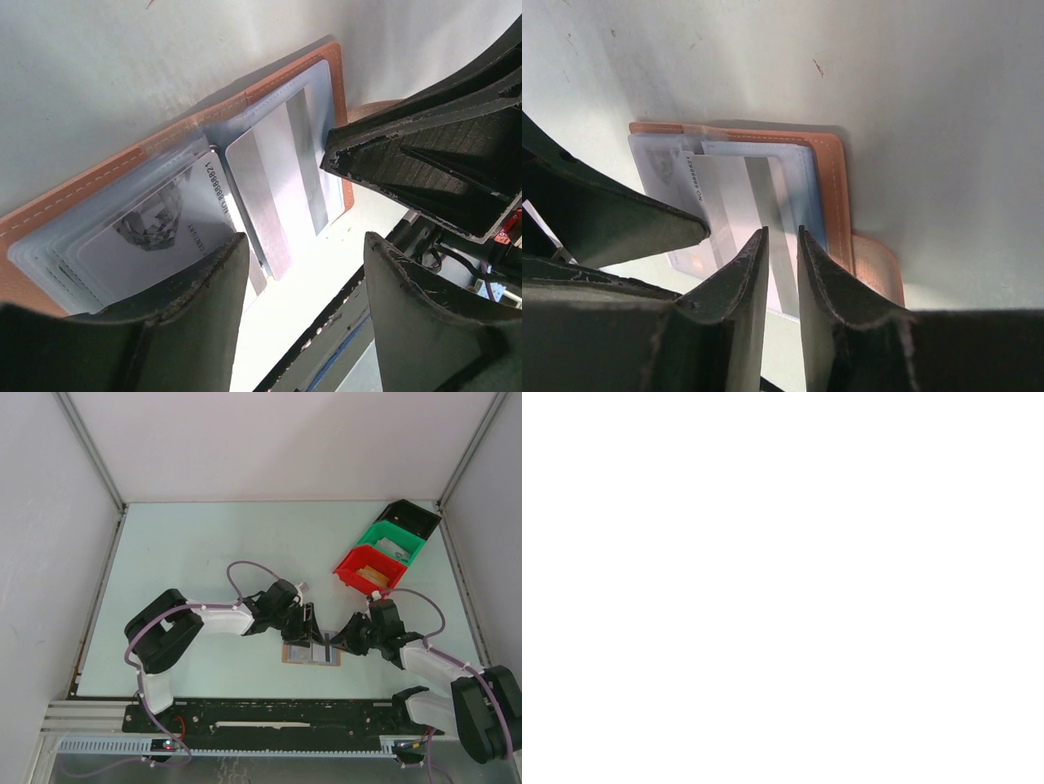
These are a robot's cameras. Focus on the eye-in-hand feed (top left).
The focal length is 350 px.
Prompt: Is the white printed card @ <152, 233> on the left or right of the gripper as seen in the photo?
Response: Left.

